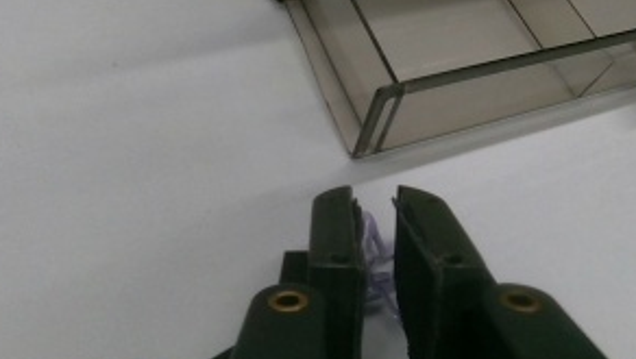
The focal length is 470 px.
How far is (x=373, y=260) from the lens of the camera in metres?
0.111

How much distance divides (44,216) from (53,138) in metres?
0.023

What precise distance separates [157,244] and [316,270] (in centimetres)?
5.7

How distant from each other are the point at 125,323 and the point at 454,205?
0.286 ft

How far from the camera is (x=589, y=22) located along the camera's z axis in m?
0.172

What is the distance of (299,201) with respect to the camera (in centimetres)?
12.4

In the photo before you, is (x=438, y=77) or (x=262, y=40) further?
(x=262, y=40)

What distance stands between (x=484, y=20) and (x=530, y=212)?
74 millimetres

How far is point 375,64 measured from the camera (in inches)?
4.48

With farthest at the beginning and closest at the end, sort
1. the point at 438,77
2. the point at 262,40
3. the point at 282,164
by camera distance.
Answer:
the point at 262,40, the point at 282,164, the point at 438,77

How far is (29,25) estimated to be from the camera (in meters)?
0.143

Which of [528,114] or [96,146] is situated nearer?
[96,146]

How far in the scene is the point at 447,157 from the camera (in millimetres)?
136

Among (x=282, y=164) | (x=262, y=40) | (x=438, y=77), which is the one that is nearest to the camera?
(x=438, y=77)

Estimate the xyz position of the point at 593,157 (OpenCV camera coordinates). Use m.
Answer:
(0.084, -0.007, 0.142)

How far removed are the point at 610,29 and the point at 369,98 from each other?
0.365ft

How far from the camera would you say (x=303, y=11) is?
0.153 metres

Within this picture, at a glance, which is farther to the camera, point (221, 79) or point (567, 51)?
point (221, 79)

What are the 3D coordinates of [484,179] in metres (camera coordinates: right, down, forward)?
(0.047, 0.000, 0.134)

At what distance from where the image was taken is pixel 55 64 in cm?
13.7

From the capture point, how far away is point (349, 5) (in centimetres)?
11.9

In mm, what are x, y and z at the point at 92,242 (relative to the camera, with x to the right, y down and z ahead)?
(-54, 15, 112)

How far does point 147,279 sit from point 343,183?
5.5 cm
